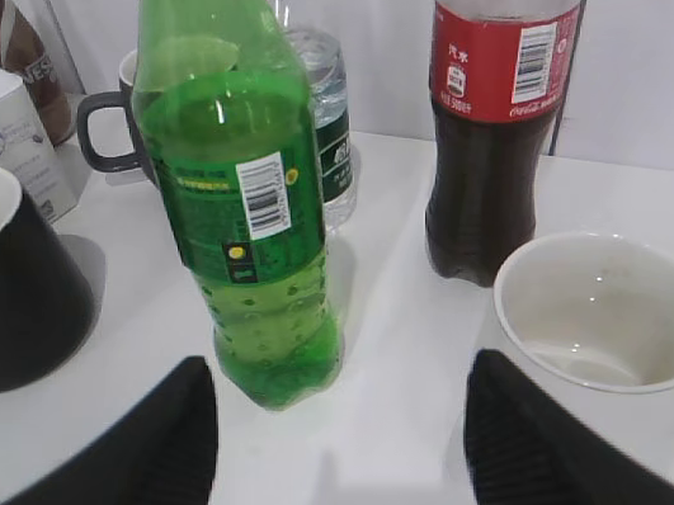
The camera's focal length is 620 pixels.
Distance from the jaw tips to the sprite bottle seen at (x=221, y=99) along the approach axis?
Around 98 millimetres forward.
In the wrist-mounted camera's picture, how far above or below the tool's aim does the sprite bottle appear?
Looks like 42 millimetres up.
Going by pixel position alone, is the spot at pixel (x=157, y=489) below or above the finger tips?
In the 2D image, the spot at pixel (x=157, y=489) is below the finger tips.
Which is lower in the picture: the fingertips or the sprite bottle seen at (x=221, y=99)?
In the picture, the fingertips appear lower than the sprite bottle seen at (x=221, y=99).
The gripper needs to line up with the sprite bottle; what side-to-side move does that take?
I'd say 35 millimetres to the left.
